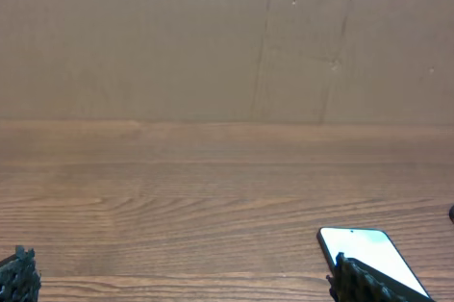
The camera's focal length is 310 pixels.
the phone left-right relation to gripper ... right
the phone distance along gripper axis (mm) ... 186
